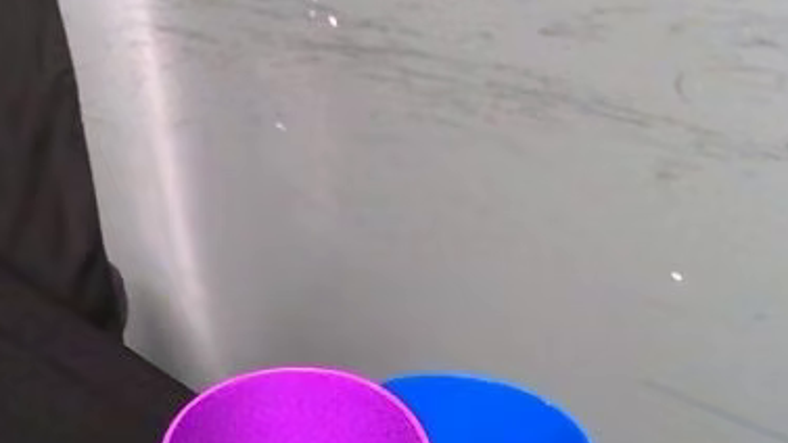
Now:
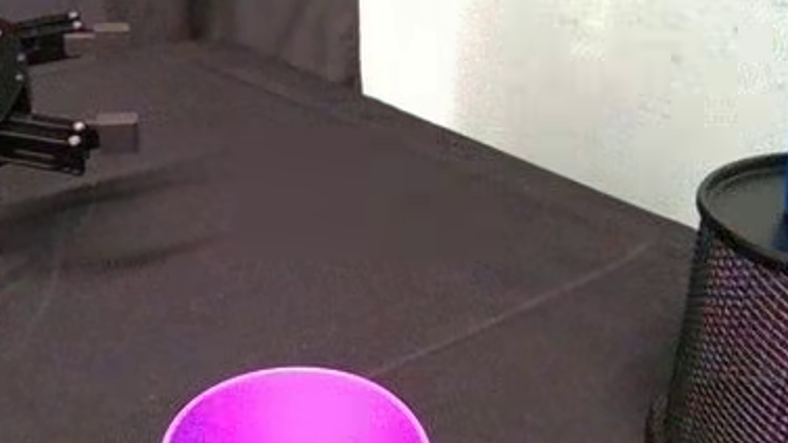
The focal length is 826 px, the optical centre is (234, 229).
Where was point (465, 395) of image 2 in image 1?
out of view
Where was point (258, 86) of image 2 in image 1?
out of view
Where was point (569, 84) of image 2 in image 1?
[303, 249]
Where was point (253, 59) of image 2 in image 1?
out of view
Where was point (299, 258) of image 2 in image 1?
out of view
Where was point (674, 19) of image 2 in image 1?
[380, 200]
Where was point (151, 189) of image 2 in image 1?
out of view
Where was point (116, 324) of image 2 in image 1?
out of view
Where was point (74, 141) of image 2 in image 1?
out of view
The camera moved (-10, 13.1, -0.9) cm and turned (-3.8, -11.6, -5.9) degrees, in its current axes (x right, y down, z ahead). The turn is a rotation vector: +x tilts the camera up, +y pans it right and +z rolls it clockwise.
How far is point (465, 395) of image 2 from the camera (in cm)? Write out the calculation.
Match in image 1: out of view, so can't triangulate
Depth by eye ≈ 33.1 cm
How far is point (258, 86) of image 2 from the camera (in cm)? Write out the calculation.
Match in image 1: out of view, so can't triangulate
Depth by eye ≈ 72.8 cm
